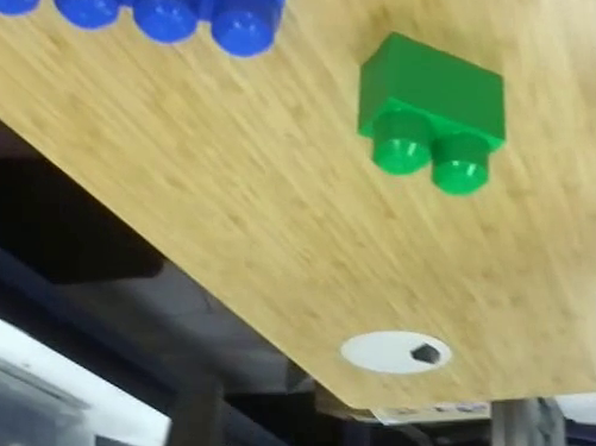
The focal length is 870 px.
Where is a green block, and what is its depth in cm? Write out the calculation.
Pixel: (431, 98)
Opposite edges: (361, 89), (500, 146)
Span in pixels = √((500 − 361)² + (146 − 89)²) = 150 px
True span ≈ 7.0 cm
Depth = focal length × true span ÷ span in pixels = 870 × 7.0 ÷ 150 = 40.6 cm
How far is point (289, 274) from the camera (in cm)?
64.0
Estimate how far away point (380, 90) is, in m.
0.399
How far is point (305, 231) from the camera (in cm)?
57.9
